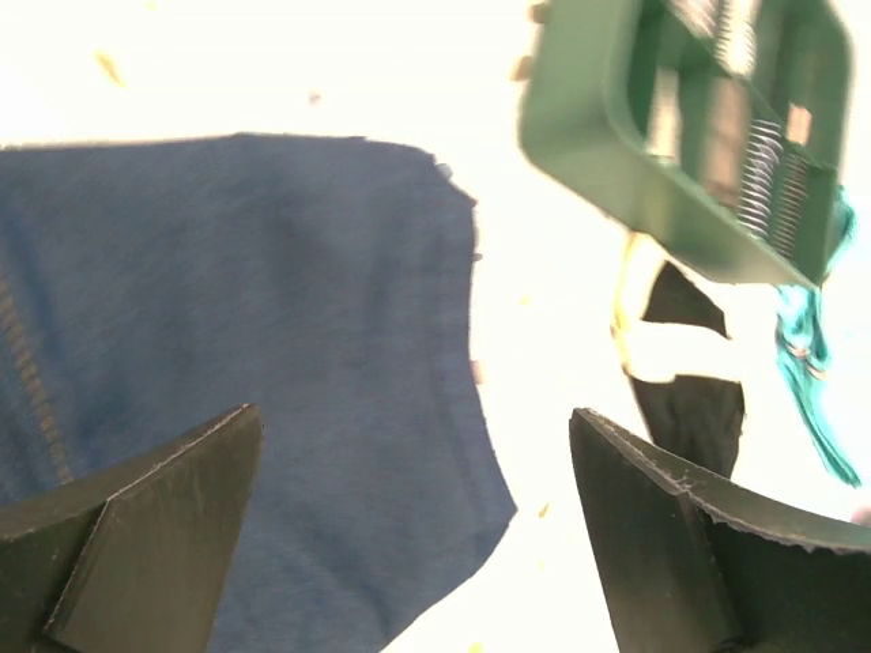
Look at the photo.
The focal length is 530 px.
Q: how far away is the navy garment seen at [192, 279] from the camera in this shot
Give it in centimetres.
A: 22.0 centimetres
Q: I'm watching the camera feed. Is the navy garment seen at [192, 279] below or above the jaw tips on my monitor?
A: above
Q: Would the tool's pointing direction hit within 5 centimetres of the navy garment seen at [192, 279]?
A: no
